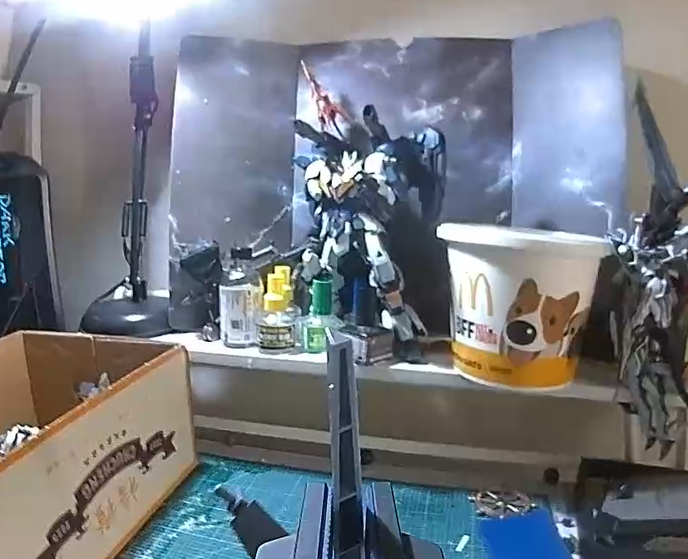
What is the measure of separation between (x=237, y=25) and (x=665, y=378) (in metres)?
0.702

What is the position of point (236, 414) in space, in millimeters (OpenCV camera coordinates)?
(-147, 181, 671)

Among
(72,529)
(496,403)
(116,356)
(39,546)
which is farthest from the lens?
(496,403)

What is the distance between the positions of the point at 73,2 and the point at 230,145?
473mm

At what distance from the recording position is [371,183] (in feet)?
1.655

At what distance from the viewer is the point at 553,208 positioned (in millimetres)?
560

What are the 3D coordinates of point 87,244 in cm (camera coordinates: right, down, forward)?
(-42.6, -7.3, 78.7)

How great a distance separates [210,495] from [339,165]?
38.8 centimetres

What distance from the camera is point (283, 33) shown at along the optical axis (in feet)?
2.174

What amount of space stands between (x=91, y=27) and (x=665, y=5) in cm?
86.7

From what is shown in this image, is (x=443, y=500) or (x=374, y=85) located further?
(x=374, y=85)

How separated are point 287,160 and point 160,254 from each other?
0.229 m

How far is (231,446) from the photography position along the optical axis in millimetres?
621

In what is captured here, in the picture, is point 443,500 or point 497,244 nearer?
point 497,244

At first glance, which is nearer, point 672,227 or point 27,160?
point 672,227

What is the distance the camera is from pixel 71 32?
2.399 feet

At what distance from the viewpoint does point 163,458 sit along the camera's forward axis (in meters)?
0.490

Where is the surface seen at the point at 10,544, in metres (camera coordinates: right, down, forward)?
(-0.233, 0.171, 0.263)

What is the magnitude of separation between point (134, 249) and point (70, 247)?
0.246m

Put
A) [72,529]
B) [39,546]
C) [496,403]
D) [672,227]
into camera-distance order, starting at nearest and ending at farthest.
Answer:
1. [39,546]
2. [72,529]
3. [672,227]
4. [496,403]

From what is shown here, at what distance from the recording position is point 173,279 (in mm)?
609

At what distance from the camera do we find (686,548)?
0.342m

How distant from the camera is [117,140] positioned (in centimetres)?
74.7
